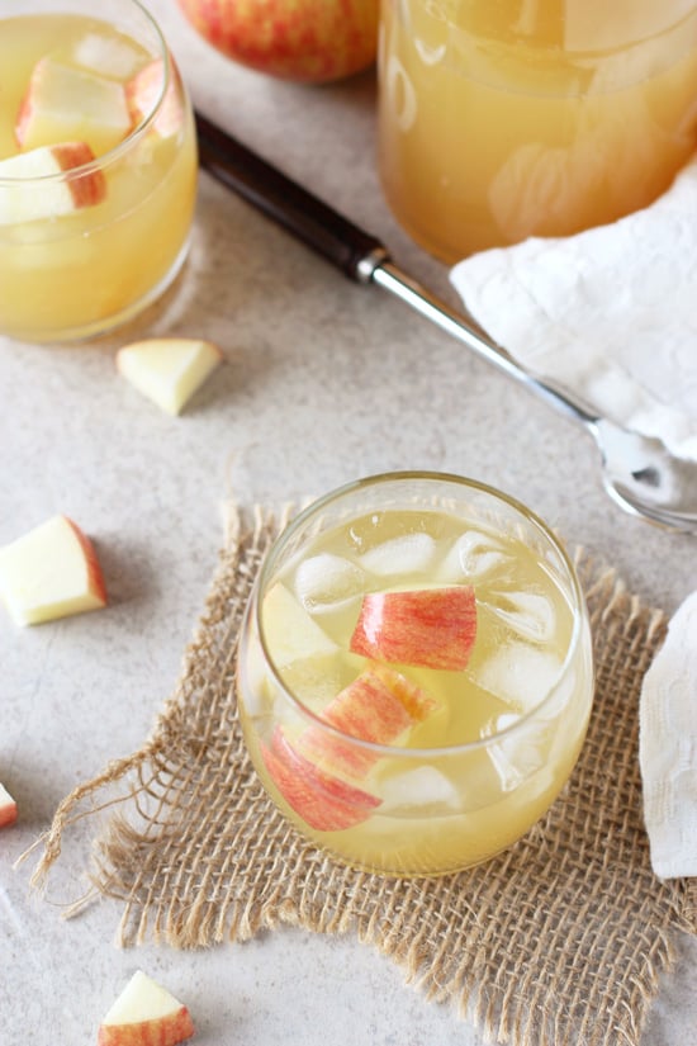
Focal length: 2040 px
### Let me know whether the ice cube seen at (520, 675) exceeds 50 mm in width. (Y/N)
N

### Depth of the ice cube seen at (520, 675) from the viewer? Report lengths in mm. No need to be exact. Reply in plain English.
It's roughly 499 mm from the lens.

### I need the width of the pale yellow beverage seen at (417, 672). Report lengths in mm. No need to be exact. Reply in plain English.
Close to 86 mm.

